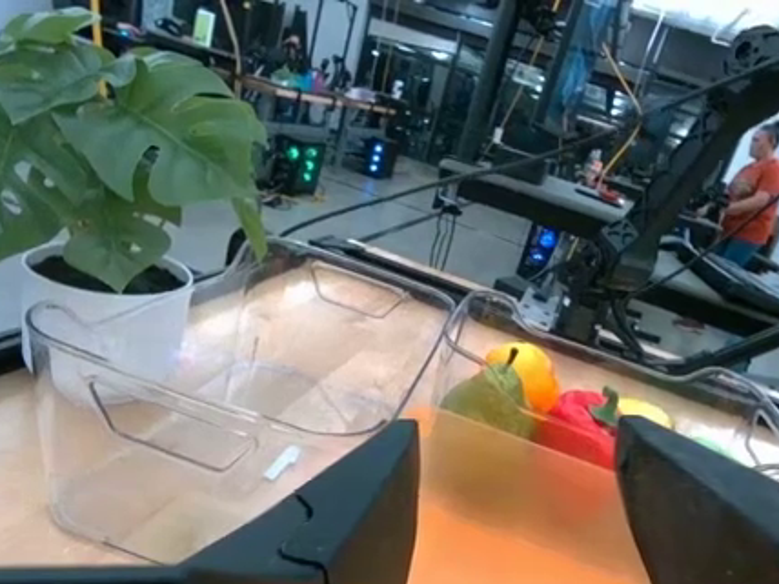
Q: Distance and direction, both horizontal and vertical, from the gripper's aim to the green leafy plant, in m? Use signs: + is right and up.
A: [-0.207, 0.049]
Q: Does the red pepper lie left or right of the jaws?
A: right
Q: Do you know how far the fingertips are from the green pear at pixel x=486, y=399, in m?
A: 0.272
Q: Measured only along the gripper's pointing direction, how far away from the fingertips is the red pepper, in m?
A: 0.243
